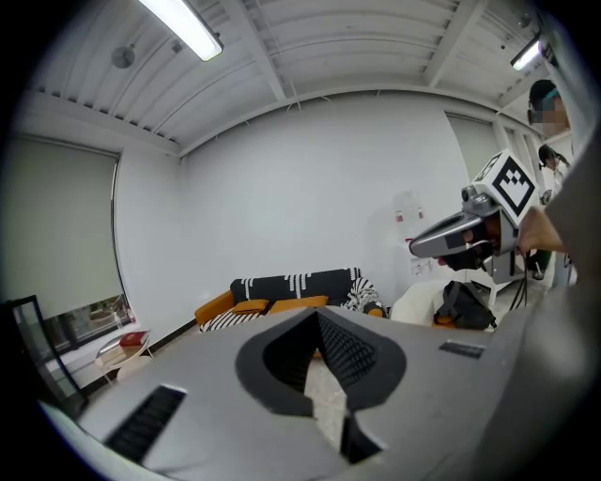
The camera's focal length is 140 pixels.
Find the depth of the sofa @ x=295, y=286. Answer in metres. Answer: 1.41 meters.
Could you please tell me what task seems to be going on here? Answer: Someone seems to be operating hand-held grippers in a room, though no object is clearly being grasped.
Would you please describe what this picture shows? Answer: A fisheye view from a gripper shows a white-walled room with a dark and orange sofa, a window with its blind lowered, a small side table, and another gripper carrying a marker cube on the right.
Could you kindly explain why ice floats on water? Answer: Ice floats because water expands as it freezes, making ice less dense than liquid water.
Estimate the distance that separates point x=375, y=195 and the sofa @ x=295, y=286. Answer in metres. Answer: 1.22 meters.
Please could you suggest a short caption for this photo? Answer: Gripper's-eye view of a living area
